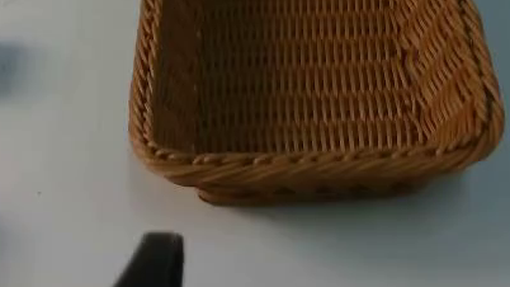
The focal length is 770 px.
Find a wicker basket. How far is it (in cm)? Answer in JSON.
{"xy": [313, 62], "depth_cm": 51.9}
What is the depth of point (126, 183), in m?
0.474
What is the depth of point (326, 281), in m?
0.421
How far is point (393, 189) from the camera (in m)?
0.454
